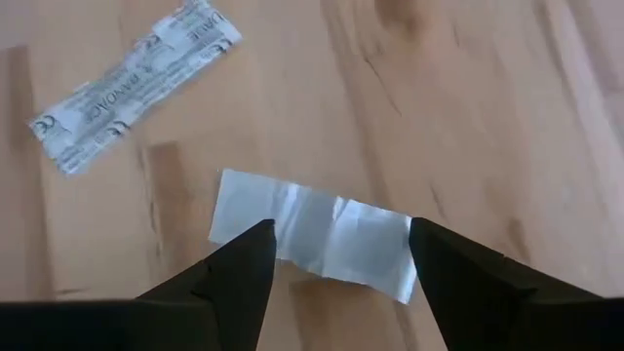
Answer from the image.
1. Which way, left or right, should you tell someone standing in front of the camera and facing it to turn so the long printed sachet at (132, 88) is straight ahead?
right
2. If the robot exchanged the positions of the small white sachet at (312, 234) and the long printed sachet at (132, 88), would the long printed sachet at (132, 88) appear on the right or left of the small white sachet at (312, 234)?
right
